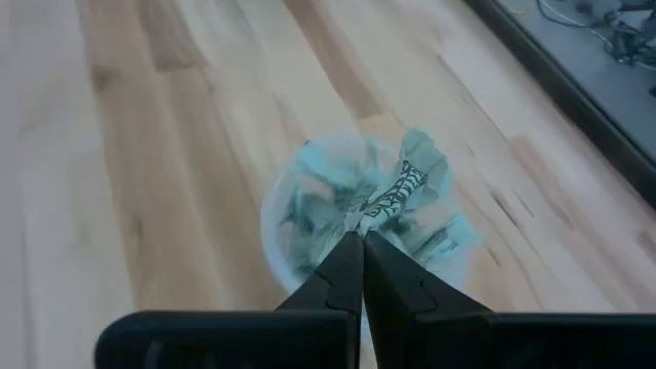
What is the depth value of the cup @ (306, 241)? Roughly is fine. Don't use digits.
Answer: sixteen centimetres
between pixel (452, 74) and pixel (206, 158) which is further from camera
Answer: pixel (452, 74)
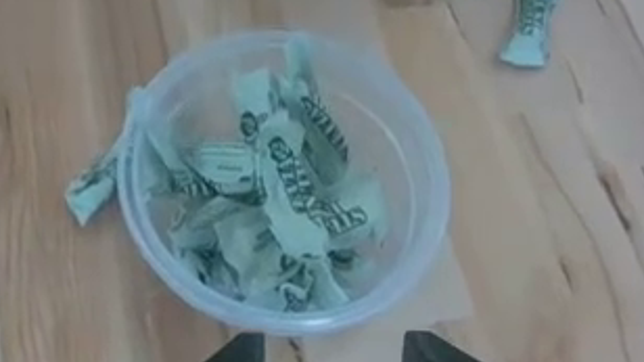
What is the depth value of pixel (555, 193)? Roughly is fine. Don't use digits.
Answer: thirty centimetres
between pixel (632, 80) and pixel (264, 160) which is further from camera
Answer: pixel (632, 80)
